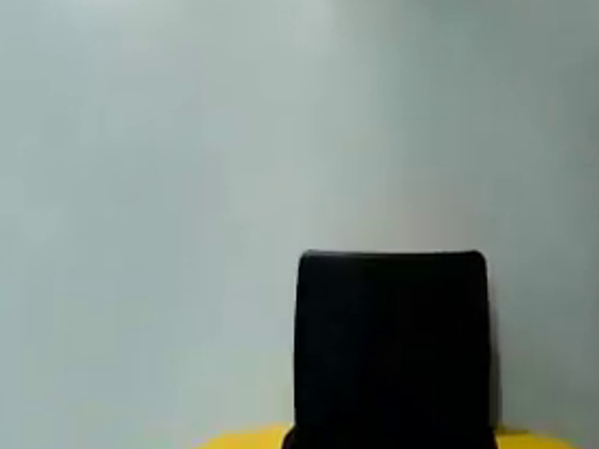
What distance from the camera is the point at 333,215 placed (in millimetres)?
148

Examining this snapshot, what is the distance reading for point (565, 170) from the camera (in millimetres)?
139

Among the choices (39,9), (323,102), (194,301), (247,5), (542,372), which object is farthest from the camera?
(39,9)

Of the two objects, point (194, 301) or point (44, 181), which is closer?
point (194, 301)

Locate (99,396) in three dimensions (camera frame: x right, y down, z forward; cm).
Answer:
(-7.1, 5.8, 13.9)

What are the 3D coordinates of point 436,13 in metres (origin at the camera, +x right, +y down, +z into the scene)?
(0.056, -0.091, 0.174)

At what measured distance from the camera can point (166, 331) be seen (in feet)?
0.469

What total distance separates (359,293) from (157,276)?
3.06 inches

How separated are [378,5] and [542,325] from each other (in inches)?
5.76

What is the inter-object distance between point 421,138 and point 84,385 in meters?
0.148

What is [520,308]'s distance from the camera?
4.96 inches

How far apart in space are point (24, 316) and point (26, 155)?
0.075 metres

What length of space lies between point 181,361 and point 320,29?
0.459 ft

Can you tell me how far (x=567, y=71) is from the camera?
154 mm

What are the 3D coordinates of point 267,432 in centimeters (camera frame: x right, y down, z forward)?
(-0.9, 4.9, 10.1)

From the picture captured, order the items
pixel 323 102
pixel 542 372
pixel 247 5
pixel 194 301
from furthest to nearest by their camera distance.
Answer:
pixel 247 5, pixel 323 102, pixel 194 301, pixel 542 372

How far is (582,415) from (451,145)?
0.101 metres

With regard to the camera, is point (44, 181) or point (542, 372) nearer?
point (542, 372)

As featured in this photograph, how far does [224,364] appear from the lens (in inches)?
5.36

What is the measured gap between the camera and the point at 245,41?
0.603ft

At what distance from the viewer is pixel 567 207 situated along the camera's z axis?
5.29 inches

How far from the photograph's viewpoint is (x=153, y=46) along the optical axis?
0.194 m

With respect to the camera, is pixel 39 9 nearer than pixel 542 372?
No
